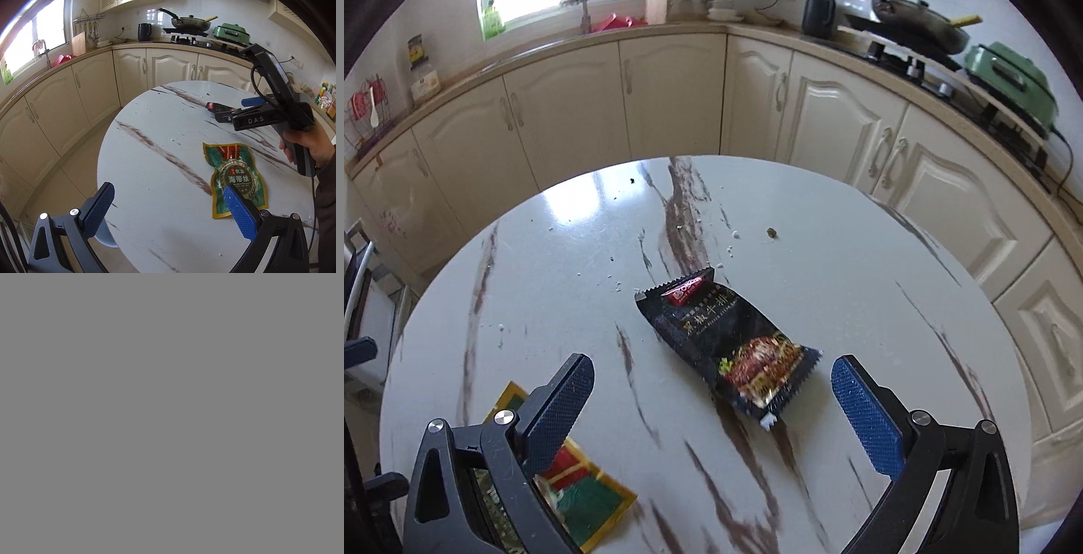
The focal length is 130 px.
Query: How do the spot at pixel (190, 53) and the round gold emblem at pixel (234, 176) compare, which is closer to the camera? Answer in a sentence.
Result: Comparing the spot at pixel (190, 53) with the round gold emblem at pixel (234, 176), the nearer to the camera is the round gold emblem at pixel (234, 176).
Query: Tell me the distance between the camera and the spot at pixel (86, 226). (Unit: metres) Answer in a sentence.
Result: The spot at pixel (86, 226) appears at a camera distance of 0.060 metres.
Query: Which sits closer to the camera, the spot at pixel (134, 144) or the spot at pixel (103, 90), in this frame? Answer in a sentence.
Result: Depth-wise, of the spot at pixel (134, 144) and the spot at pixel (103, 90), the nearer is the spot at pixel (134, 144).
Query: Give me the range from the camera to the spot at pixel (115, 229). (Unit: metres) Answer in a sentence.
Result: The spot at pixel (115, 229) sits 0.129 metres from the camera.
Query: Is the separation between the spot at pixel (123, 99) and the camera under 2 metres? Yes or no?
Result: Yes.
